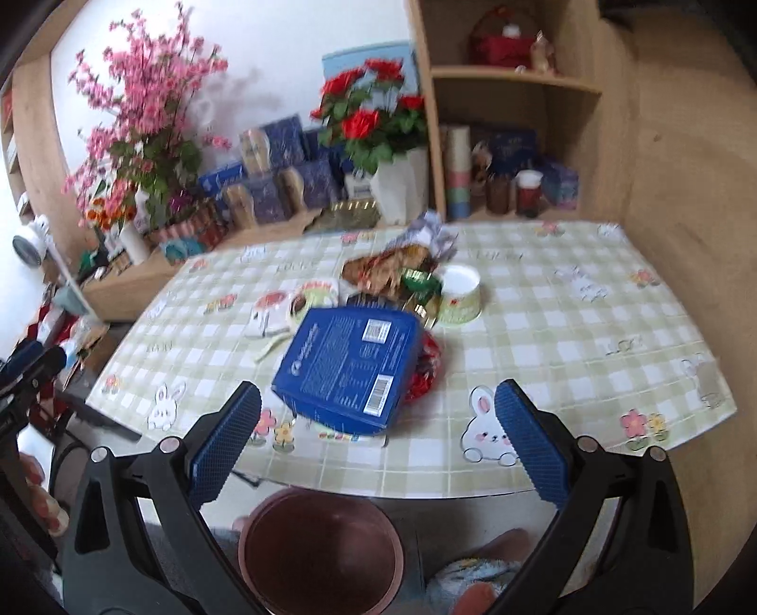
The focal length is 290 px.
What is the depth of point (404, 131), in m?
0.538
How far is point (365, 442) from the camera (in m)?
0.288
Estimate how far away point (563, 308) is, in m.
0.384
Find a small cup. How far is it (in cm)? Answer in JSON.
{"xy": [459, 294], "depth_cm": 37.4}
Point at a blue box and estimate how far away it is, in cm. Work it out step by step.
Position in the image: (348, 372)
Endpoints: (323, 425), (372, 306)
Size in pixels = sqrt((372 - 323)^2 + (425 - 306)^2) = 129 px
Real size ≈ 13.7 cm
Depth = focal length * real size / size in pixels = 290 * 13.7 / 129 = 30.8 cm
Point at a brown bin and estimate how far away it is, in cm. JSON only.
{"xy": [322, 549], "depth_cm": 43.5}
